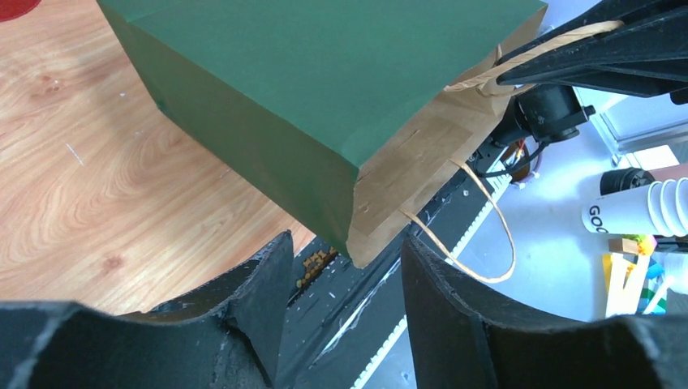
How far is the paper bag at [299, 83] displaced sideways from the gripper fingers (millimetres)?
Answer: Approximately 26 millimeters left.
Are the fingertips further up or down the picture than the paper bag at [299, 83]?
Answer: In the picture, the fingertips appear further down.
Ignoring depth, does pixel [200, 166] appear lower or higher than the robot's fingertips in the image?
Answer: In the image, pixel [200, 166] appears higher than the robot's fingertips.
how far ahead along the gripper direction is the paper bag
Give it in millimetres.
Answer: Around 83 millimeters to go.
